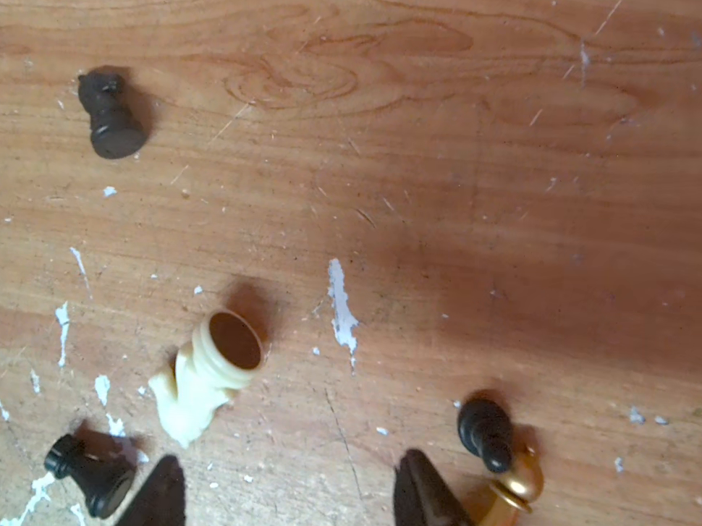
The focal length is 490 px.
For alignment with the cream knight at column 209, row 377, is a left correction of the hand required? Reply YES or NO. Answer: YES.
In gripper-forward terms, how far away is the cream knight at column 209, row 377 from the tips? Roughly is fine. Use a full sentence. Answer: The cream knight at column 209, row 377 lies ahead of the gripper tips, along the gripper axis, by 5 cm.
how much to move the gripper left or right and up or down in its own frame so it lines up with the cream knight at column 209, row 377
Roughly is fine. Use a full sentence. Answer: In the gripper frame, pointing the fingers straight at the cream knight at column 209, row 377 calls for a shift of 3 cm to the left and 2 cm down.
